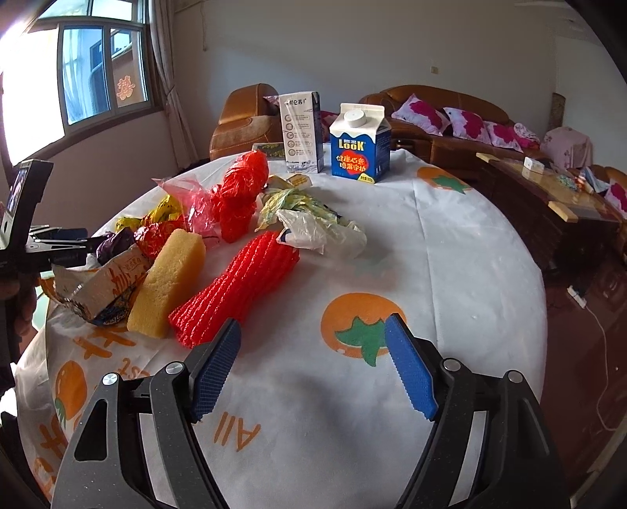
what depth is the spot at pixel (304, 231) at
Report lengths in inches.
6.6 in, roughly.

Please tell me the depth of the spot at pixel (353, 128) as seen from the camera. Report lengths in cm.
It's about 29.5 cm away.

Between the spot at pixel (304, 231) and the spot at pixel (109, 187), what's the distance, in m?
They're about 1.905 m apart.

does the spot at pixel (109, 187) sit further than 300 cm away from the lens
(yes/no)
No

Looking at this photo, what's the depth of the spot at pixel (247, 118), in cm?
The depth is 120.2 cm.

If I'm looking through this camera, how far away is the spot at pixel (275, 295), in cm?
That's 17.2 cm.

